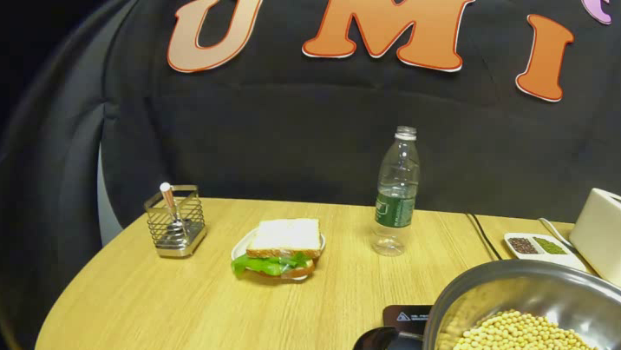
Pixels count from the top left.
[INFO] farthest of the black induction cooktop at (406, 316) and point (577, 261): Point (577, 261)
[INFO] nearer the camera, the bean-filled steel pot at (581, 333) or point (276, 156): The bean-filled steel pot at (581, 333)
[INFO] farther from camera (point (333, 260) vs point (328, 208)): Point (328, 208)
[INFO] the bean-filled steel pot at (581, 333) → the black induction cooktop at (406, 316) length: 202 mm
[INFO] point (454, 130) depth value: 579 mm
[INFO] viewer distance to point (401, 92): 595 mm
